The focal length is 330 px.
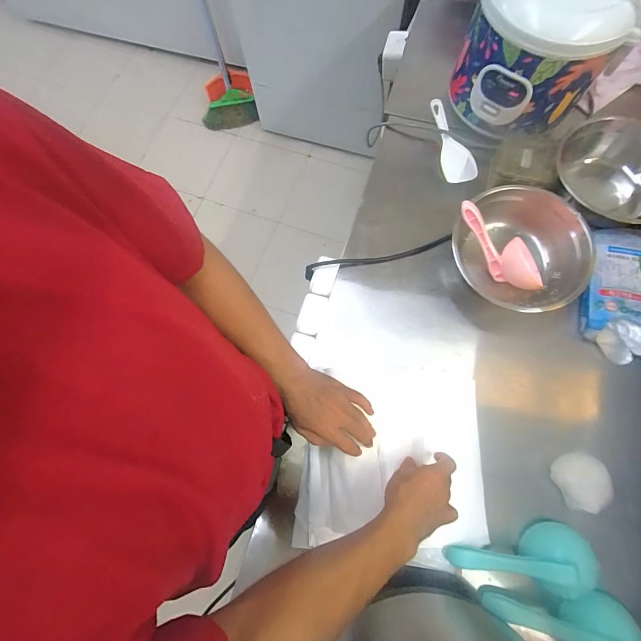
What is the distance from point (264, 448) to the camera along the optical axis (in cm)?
37.6

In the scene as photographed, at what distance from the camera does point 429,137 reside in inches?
28.56

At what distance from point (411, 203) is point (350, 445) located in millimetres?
494

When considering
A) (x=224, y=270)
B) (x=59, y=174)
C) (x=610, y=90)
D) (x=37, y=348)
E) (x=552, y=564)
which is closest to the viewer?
(x=37, y=348)

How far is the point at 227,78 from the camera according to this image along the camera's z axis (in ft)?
5.629

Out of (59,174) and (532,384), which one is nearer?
(59,174)

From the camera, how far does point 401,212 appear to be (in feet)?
2.267

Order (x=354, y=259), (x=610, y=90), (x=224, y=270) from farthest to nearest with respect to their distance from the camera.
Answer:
(x=610, y=90) > (x=354, y=259) > (x=224, y=270)

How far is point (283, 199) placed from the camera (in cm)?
163.2

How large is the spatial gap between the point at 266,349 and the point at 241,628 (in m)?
0.288

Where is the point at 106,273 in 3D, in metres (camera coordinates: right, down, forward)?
(-0.133, -0.029, 0.209)

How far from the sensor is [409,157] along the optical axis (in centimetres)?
72.1

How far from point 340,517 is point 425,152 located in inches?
28.49

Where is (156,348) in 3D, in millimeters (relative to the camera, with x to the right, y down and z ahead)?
(-109, 19, 223)

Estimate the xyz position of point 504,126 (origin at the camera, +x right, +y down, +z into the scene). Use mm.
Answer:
(363, -384, 661)

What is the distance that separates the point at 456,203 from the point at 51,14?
7.768 feet

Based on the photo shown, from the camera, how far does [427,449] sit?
1.832ft

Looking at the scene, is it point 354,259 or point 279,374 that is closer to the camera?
point 279,374

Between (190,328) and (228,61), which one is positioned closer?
(190,328)

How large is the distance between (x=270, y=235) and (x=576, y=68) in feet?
3.928

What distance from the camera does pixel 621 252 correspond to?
1.956ft

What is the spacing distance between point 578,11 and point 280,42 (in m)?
1.164

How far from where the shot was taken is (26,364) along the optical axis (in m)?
0.154
